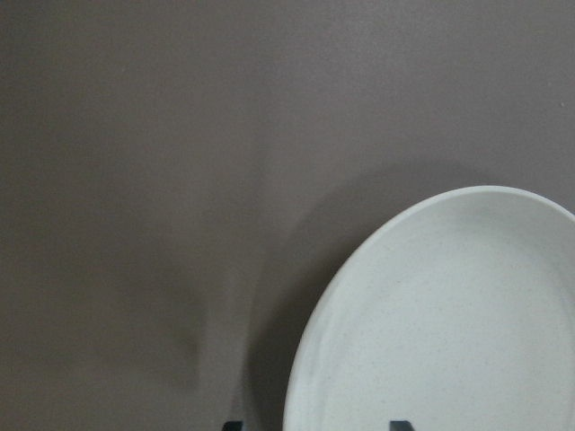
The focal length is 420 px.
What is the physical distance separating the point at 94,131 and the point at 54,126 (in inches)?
0.58

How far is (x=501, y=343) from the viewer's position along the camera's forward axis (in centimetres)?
22.3

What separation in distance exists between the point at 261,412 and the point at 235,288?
0.057m

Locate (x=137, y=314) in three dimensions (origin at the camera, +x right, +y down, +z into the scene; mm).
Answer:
(-61, 40, 171)

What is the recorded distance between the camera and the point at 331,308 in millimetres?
182

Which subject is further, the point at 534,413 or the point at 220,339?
the point at 534,413

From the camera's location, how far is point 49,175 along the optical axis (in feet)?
0.532

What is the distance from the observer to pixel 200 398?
0.585 ft

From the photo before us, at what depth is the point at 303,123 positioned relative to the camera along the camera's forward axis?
0.195 metres

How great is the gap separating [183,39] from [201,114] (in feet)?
0.107

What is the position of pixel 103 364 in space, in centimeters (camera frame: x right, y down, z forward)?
(-7.4, 5.9, 16.7)

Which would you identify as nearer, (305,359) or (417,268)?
(305,359)

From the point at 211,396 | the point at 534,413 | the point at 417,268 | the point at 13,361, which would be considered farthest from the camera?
the point at 534,413

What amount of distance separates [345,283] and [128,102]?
118 millimetres

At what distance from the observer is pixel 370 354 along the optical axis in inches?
7.81

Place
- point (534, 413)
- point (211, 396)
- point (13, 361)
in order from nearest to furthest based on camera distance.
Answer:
point (13, 361)
point (211, 396)
point (534, 413)

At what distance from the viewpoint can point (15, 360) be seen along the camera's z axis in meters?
0.158

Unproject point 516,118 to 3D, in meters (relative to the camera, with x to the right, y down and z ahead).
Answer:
(0.127, -0.055, 0.232)

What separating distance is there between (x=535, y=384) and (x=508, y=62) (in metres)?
0.179

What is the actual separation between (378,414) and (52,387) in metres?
0.143

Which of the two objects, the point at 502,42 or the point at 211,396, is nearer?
the point at 211,396

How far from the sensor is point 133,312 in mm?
171

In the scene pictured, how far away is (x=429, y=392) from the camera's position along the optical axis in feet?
0.684
